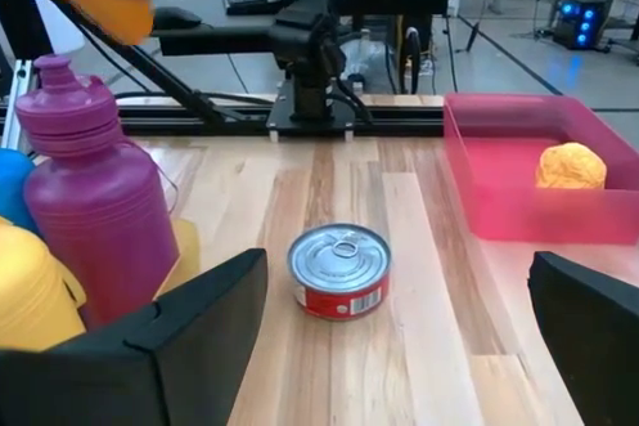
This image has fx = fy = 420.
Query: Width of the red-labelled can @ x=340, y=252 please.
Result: 7.6 centimetres
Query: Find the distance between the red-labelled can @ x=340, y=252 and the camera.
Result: 35.0 centimetres
